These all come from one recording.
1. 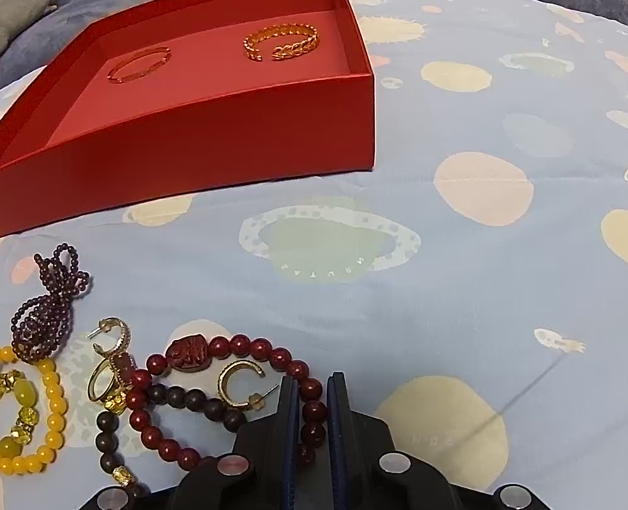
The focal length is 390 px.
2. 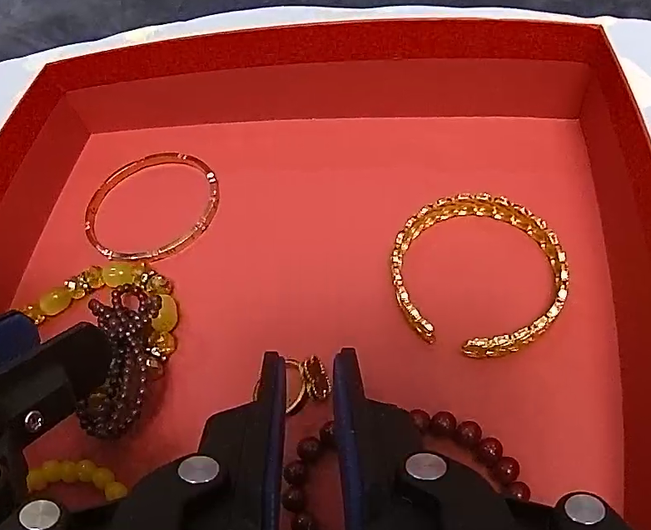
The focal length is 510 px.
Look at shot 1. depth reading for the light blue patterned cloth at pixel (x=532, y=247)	0.145 meters
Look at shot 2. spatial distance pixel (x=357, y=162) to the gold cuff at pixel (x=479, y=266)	0.065 meters
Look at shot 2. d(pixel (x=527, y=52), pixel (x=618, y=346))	0.109 meters
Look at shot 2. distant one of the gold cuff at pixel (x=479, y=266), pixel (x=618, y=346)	the gold cuff at pixel (x=479, y=266)
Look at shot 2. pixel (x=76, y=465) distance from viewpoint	0.149 meters
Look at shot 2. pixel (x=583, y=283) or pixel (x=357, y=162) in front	pixel (x=583, y=283)
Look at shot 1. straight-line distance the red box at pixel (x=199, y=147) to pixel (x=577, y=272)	0.169 meters
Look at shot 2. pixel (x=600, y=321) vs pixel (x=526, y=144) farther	pixel (x=526, y=144)
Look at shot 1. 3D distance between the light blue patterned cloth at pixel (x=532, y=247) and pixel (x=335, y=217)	0.085 meters
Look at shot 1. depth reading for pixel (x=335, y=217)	0.165 meters
